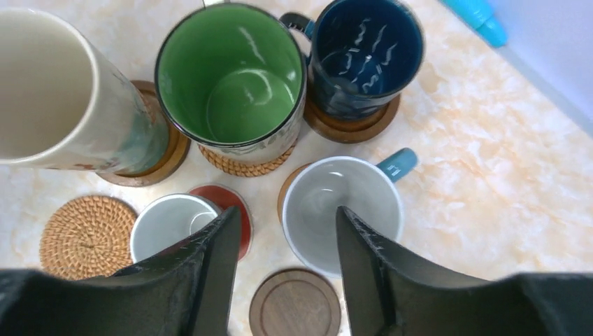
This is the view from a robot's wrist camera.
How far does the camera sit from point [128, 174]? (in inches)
11.8

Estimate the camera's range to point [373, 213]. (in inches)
9.2

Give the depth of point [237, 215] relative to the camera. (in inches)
5.2

